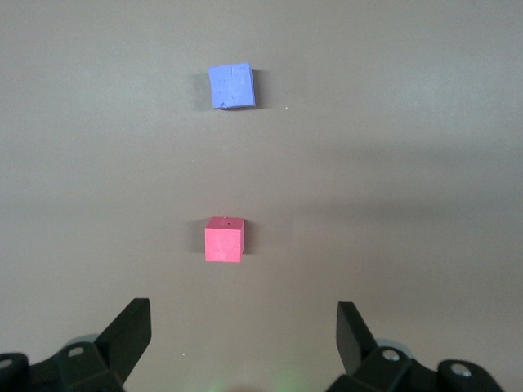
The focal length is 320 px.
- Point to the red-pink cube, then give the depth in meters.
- (223, 239), 0.53 meters
